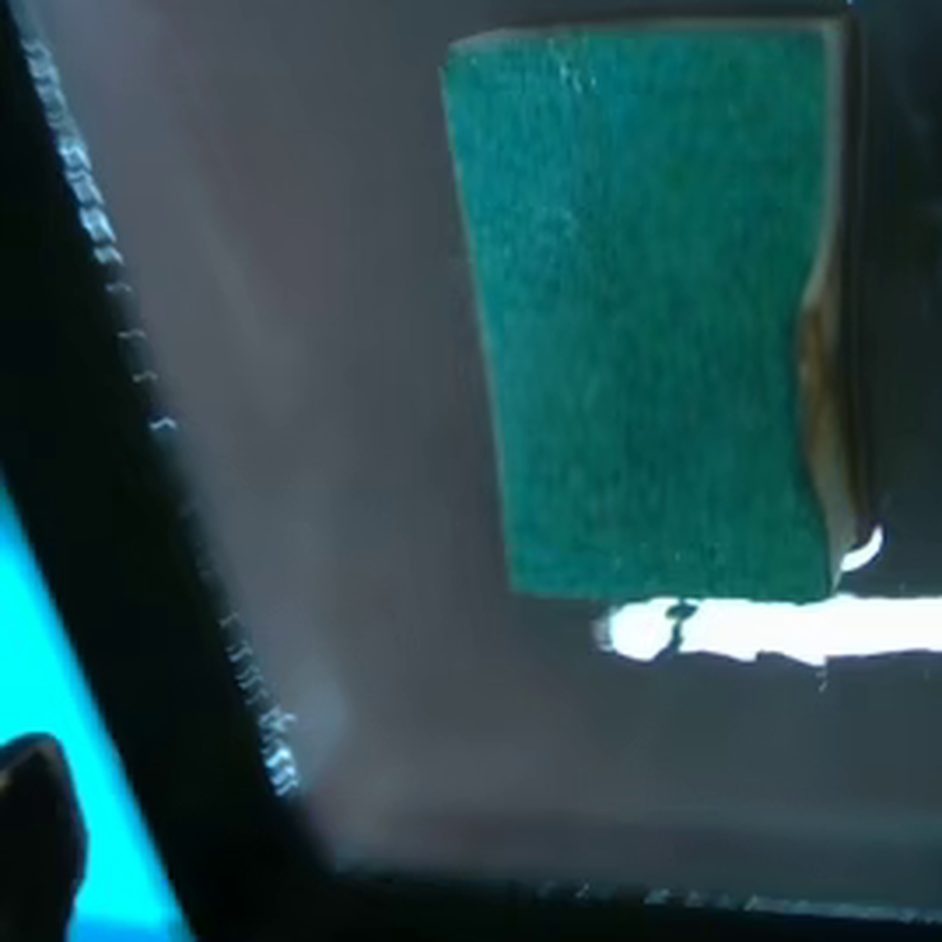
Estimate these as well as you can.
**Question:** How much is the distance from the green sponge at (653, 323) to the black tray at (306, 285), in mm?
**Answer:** approx. 78 mm

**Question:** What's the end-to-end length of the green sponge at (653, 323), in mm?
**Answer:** approx. 91 mm

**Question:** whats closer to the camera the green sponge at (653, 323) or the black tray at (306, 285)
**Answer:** the green sponge

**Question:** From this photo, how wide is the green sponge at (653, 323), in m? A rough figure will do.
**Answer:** approx. 0.05 m

